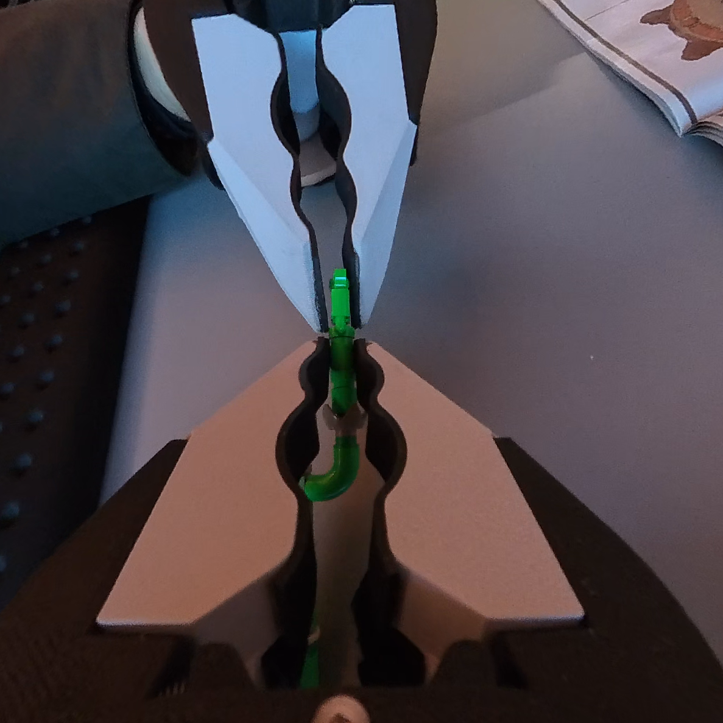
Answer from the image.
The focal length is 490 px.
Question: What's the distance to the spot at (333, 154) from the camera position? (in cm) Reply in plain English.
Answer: I'd estimate 20.4 cm.

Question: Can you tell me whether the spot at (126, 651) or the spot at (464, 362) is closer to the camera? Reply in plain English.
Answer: It looks like the spot at (126, 651) is nearer.

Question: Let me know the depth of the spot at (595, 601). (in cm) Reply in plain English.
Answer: Approximately 6.6 cm.

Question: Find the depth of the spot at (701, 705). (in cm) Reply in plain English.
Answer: I'd estimate 5.4 cm.

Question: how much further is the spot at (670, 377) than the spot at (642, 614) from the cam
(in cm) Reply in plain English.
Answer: It's 9.8 cm deeper.

